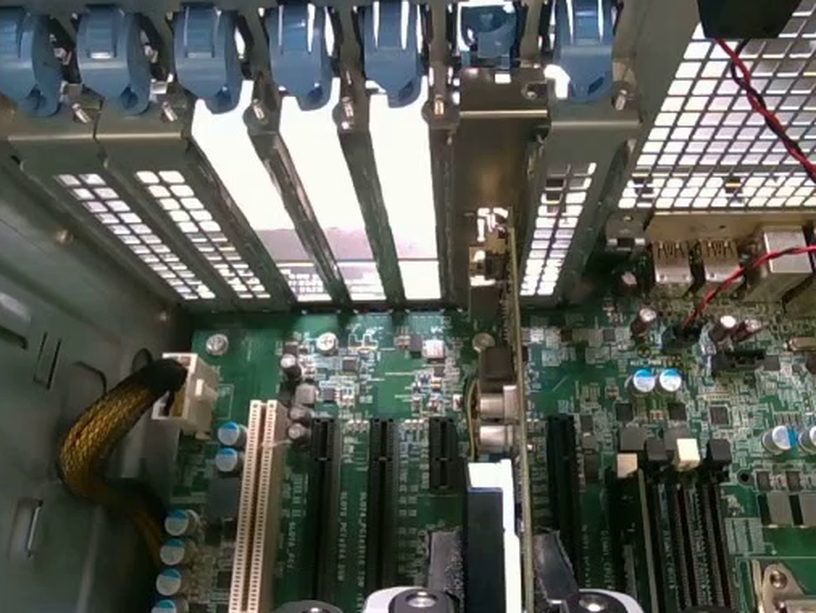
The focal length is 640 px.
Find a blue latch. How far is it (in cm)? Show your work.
Position in the image: (21, 70)
Endpoints: (21, 8), (21, 110)
Apparent span = 110 - 8 = 102 px
Physical span ≈ 2.1 cm
Depth = focal length · physical span / apparent span = 640 · 2.1 / 102 = 13.2 cm
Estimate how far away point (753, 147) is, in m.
0.182
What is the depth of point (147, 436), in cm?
21.4
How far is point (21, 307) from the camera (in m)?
0.160
